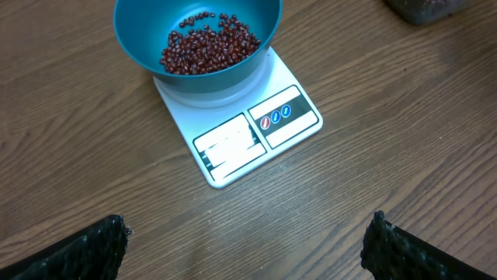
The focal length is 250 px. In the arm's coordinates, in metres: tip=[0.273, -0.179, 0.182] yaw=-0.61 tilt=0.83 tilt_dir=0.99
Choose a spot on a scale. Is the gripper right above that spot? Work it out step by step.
Scale: pixel (241, 127)
Spot straight below the gripper: (252, 235)
Gap right in the image ≈ -0.014 m
Gap up in the image ≈ 0.117 m
Image right, in the arm's axes = (cos(yaw), sin(yaw)) = (cos(-0.61), sin(-0.61)) = (0.820, -0.573)
Image up, in the arm's axes = (-sin(yaw), cos(yaw)) = (0.573, 0.820)
Move = gap right * image right + gap up * image up = -0.014 * (0.820, -0.573) + 0.117 * (0.573, 0.820) = (0.056, 0.104) m
Goal = tip + move = (0.273, -0.179) + (0.056, 0.104) = (0.329, -0.075) m
Distance to move = sqrt(0.056^2 + 0.104^2) = 0.118 m
Lined up (within 0.02 m)? 0.118 >= 0.02, so no
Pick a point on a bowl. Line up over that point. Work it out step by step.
Bowl: pixel (147, 19)
Spot straight below the gripper: (252, 235)
Gap right in the image ≈ -0.121 m
Gap up in the image ≈ 0.230 m
Image right, in the arm's axes = (cos(yaw), sin(yaw)) = (cos(-0.61), sin(-0.61)) = (0.820, -0.573)
Image up, in the arm's axes = (-sin(yaw), cos(yaw)) = (0.573, 0.820)
Move = gap right * image right + gap up * image up = -0.121 * (0.820, -0.573) + 0.230 * (0.573, 0.820) = (0.033, 0.258) m
Goal = tip + move = (0.273, -0.179) + (0.033, 0.258) = (0.306, 0.079) m
Distance to move = sqrt(0.033^2 + 0.258^2) = 0.260 m
Lined up before the move (within 0.02 m)? 0.260 >= 0.02, so no
